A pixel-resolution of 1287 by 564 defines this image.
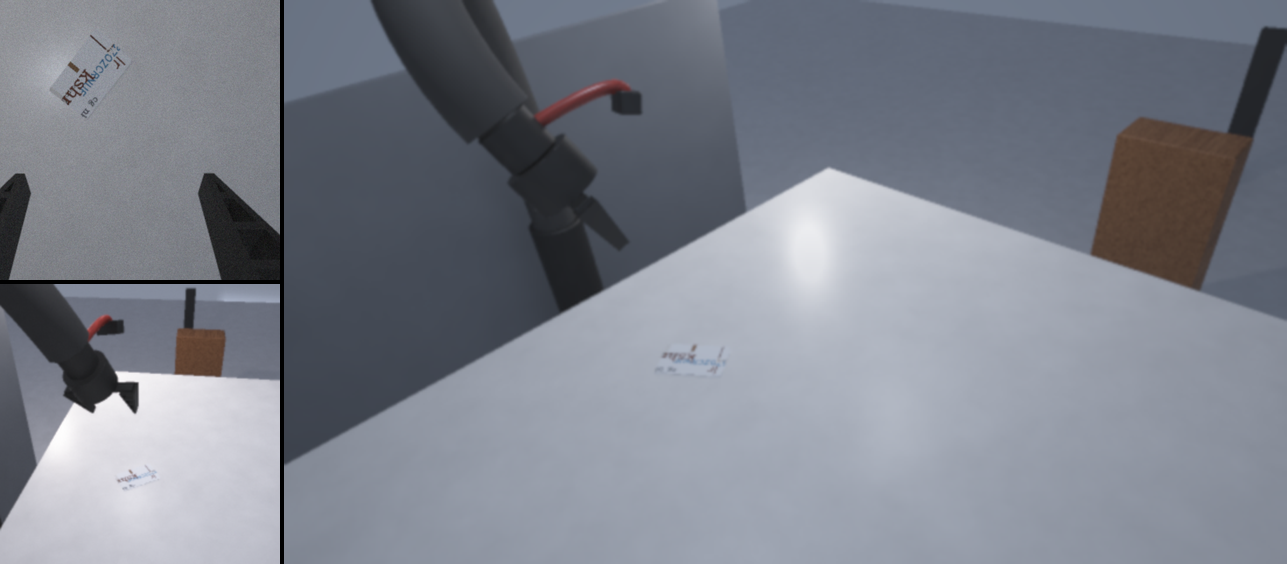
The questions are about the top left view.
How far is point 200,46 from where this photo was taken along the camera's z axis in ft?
1.078

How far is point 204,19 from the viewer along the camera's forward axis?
0.323m

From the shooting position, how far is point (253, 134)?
15.14 inches

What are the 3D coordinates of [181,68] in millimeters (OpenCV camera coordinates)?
(49, -86, 328)

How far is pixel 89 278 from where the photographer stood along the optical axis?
35.7 centimetres

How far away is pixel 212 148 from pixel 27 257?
0.916ft

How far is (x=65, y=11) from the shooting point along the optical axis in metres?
0.270

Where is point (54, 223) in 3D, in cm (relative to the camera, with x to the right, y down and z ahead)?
(-10.7, 10.5, 32.2)

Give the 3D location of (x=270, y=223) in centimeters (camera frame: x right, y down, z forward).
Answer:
(19.6, 12.8, 43.4)

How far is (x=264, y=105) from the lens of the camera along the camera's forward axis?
0.378 m

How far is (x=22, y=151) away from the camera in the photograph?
11.36 inches

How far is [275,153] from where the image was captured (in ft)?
1.326

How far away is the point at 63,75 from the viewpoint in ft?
0.929
